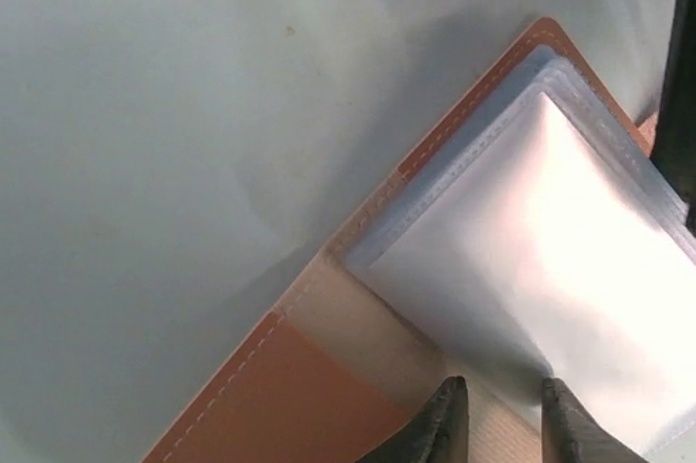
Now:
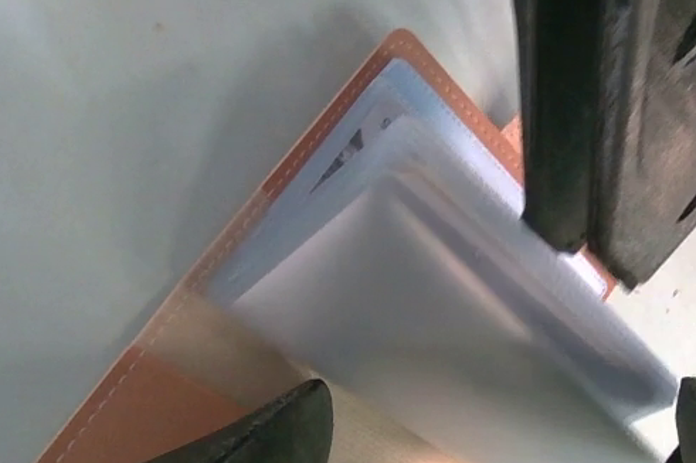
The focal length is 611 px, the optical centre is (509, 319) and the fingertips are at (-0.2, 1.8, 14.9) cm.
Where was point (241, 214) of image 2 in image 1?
[376, 193]
